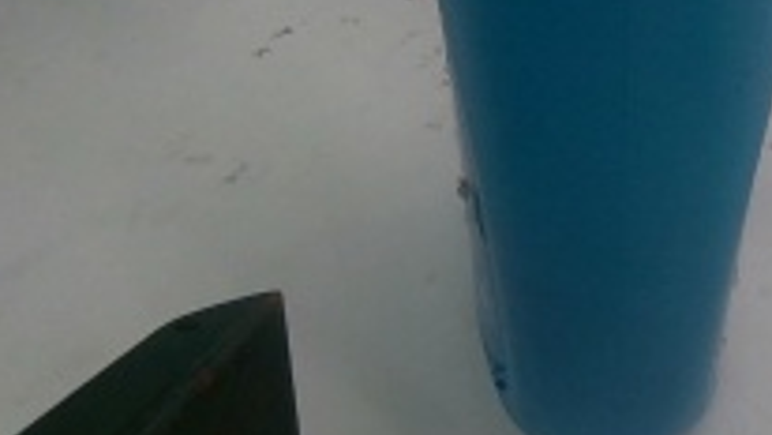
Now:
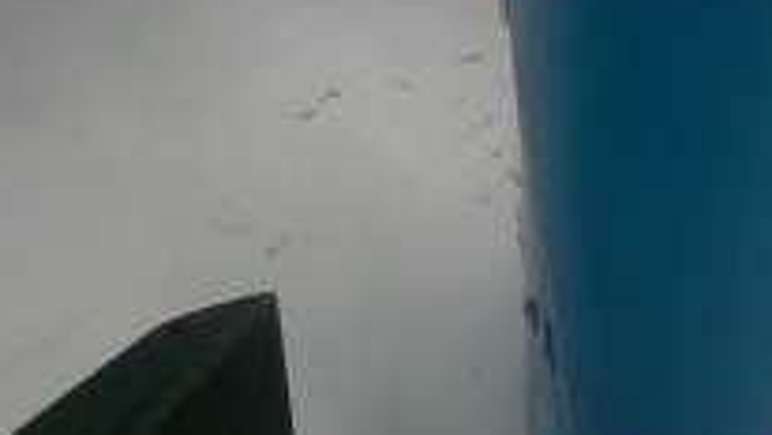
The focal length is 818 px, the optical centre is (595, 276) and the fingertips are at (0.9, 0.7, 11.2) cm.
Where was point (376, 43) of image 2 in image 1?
out of view
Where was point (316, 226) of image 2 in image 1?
[275, 154]
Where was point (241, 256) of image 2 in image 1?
[203, 184]
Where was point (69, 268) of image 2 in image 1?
[35, 201]
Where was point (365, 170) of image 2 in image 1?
[320, 101]
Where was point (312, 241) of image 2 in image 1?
[272, 168]
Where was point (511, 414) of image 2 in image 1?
[462, 315]
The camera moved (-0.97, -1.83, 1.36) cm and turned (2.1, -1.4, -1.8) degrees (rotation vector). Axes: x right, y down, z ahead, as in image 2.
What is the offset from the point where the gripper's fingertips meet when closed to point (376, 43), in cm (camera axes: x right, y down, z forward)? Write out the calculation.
Match in image 1: out of view, so can't triangulate
Depth by eye: about 33.9 cm
Right of the camera = (x - centre x) * depth / focal length = (376 - 595) * 33.9 / 818 = -9.1 cm
Down from the camera = (y - centre y) * depth / focal length = (43 - 276) * 33.9 / 818 = -9.7 cm
Offset = (right, down, depth) - fingertips = (-9.1, -9.7, 33.9) - (0.9, 0.7, 11.2) = (-10.0, -10.4, 22.7) cm
Is that point where the fingertips would close? no
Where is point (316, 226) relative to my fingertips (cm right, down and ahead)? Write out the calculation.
Match in image 1: (275, 154)
Lens distortion: small
With the camera's turn undone = (275, 154) rotated by (-2.1, 1.4, 1.8) degrees = (303, 176)
Parallax in y = 176 - 226 = -50 px
Pixels from centre = 176 - 276 = -100 px
Depth = (focal length * move down - pixels from centre * move ahead) / parallax = (818 * (-1.83) - (-100) * 1.36) / (-50) = (-1496.94 - (-136)) / (-50) = -1360.94 / (-50) = 27.2 cm
Right of the camera = (x - centre x) * depth / focal length = (316 - 595) * 27.2 / 818 = -9.3 cm
Down from the camera = (y - centre y) * depth / focal length = (226 - 276) * 27.2 / 818 = -1.7 cm
Offset = (right, down, depth) - fingertips = (-9.3, -1.7, 27.2) - (0.9, 0.7, 11.2) = (-10.2, -2.4, 16.0) cm
Is that point where the fingertips would close? no
